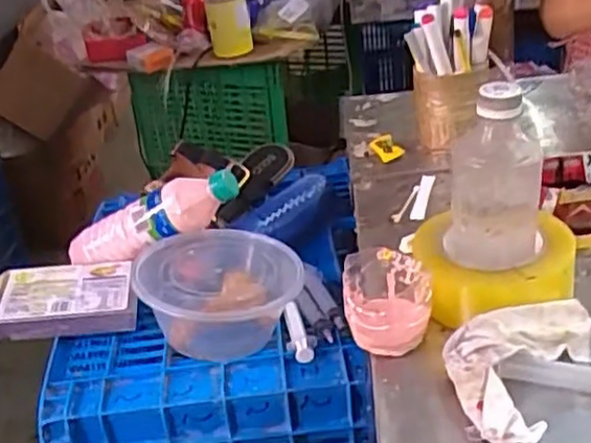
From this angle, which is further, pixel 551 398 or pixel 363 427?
pixel 363 427

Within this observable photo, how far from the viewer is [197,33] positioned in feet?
5.154

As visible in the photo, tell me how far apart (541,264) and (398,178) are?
28.7 cm

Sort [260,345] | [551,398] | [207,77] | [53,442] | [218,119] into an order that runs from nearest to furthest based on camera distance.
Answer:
[551,398]
[53,442]
[260,345]
[207,77]
[218,119]

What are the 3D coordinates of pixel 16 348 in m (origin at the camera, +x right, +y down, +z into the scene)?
(-0.672, 0.306, 1.713)

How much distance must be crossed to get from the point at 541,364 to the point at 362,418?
24.3 centimetres

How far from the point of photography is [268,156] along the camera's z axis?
989 mm

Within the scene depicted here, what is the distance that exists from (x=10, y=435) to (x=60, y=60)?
135.0 centimetres

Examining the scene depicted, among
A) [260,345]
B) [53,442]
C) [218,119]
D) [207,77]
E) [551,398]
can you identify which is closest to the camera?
[551,398]

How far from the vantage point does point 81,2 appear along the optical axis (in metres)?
1.648

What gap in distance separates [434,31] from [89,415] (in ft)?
1.719

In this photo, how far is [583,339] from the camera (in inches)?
20.56

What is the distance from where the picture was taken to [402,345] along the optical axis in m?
0.540

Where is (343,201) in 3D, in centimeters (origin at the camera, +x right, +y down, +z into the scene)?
(6.1, -2.6, 91.2)

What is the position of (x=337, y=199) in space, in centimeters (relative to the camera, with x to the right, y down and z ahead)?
(5.3, -2.8, 91.3)

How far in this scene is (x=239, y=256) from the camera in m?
0.782

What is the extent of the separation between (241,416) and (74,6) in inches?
51.41

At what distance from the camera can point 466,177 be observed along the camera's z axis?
53.8cm

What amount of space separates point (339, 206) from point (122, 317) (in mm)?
309

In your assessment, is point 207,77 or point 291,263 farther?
point 207,77

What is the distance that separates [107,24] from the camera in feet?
5.381

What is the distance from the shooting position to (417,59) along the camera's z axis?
2.609 ft

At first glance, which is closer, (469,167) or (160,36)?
(469,167)
